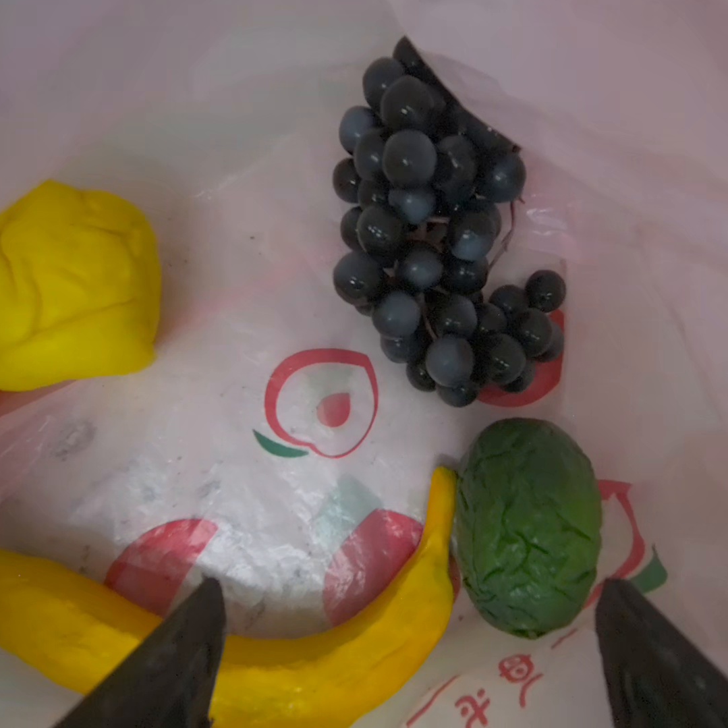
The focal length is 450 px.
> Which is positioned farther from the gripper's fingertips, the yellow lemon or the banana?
yellow lemon
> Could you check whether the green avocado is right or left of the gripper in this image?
right
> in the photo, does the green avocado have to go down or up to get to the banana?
down
